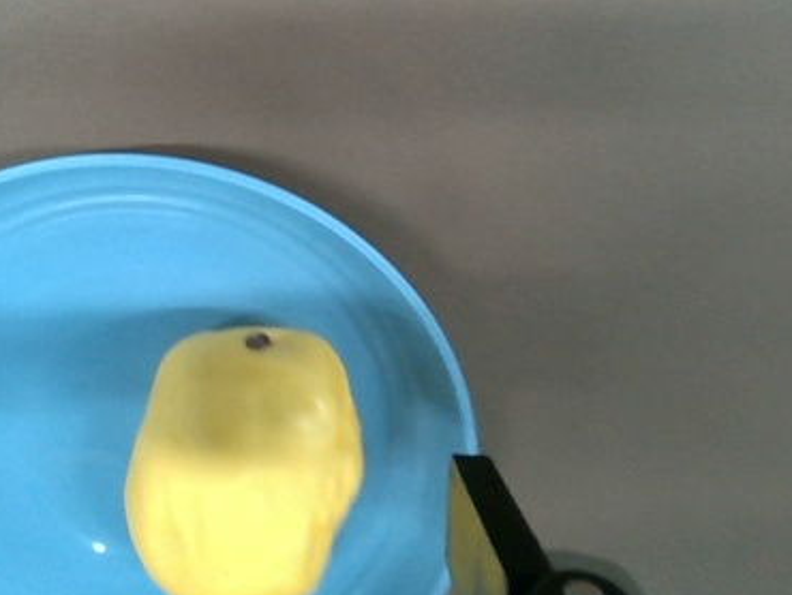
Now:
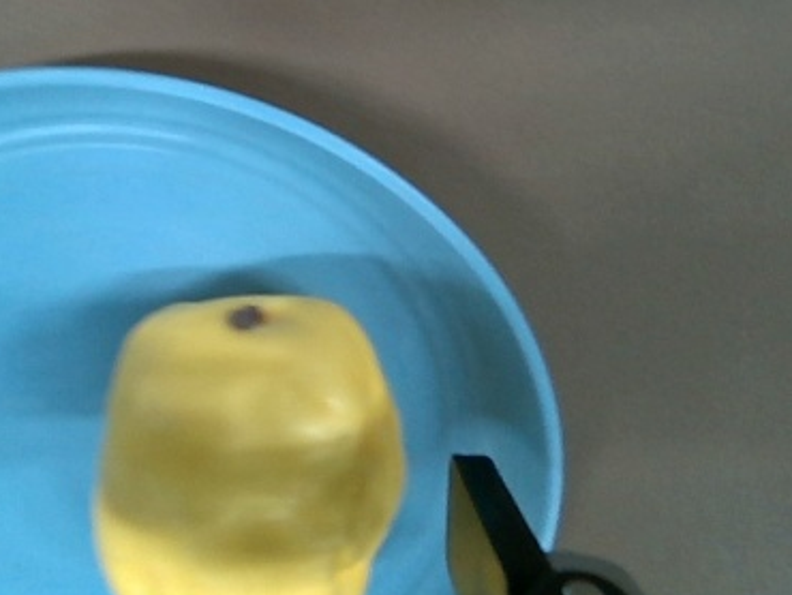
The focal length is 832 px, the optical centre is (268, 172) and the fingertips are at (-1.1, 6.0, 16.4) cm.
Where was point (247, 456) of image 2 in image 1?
[255, 440]
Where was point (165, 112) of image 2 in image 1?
[202, 188]
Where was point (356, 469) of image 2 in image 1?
[332, 453]
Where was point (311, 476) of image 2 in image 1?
[300, 456]
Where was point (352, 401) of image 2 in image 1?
[331, 402]
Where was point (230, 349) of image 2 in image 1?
[246, 363]
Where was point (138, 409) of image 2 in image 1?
[175, 405]
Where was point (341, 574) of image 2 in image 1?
[316, 533]
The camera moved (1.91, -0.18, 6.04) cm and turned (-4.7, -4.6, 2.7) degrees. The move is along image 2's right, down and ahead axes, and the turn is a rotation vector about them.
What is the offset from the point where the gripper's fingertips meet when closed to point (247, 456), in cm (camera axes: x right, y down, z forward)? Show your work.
Same point in image 1: (255, 440)
Lens distortion: small
With the camera's turn undone = (255, 440) rotated by (4.7, 4.6, -2.7) degrees = (332, 366)
Shift in y = 366 - 456 = -90 px
Pixels from centre = 366 - 172 = 194 px
Depth = (focal length * move down - pixels from centre * move ahead) / shift = (832 * (-0.18) - 194 * 6.04) / (-90) = (-149.76 - 1171.76) / (-90) = -1321.52 / (-90) = 14.7 cm
Right of the camera = (x - centre x) * depth / focal length = (247 - 268) * 14.7 / 832 = -0.4 cm
Down from the camera = (y - centre y) * depth / focal length = (456 - 172) * 14.7 / 832 = 5.0 cm
Offset = (right, down, depth) - fingertips = (-0.4, 5.0, 14.7) - (-1.1, 6.0, 16.4) = (0.7, -1.0, -1.7) cm
Would the fingertips close on that exact spot? maybe
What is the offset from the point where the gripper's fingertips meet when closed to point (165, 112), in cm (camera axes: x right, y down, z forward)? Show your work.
Same point in image 1: (202, 188)
Lens distortion: small
With the camera's turn undone = (202, 188) rotated by (4.7, 4.6, -2.7) degrees = (268, 121)
Shift in x = 268 - 165 = 103 px
Pixels from centre = 268 - 268 = 0 px
Depth = (focal length * move right - pixels from centre * move ahead) / shift = (832 * 1.91 - 0 * 6.04) / 103 = (1589.12 - 0) / 103 = 1589.12 / 103 = 15.4 cm
Right of the camera = (x - centre x) * depth / focal length = (165 - 268) * 15.4 / 832 = -1.9 cm
Down from the camera = (y - centre y) * depth / focal length = (112 - 172) * 15.4 / 832 = -1.1 cm
Offset = (right, down, depth) - fingertips = (-1.9, -1.1, 15.4) - (-1.1, 6.0, 16.4) = (-0.8, -7.1, -1.0) cm
Would the fingertips close on that exact spot? no
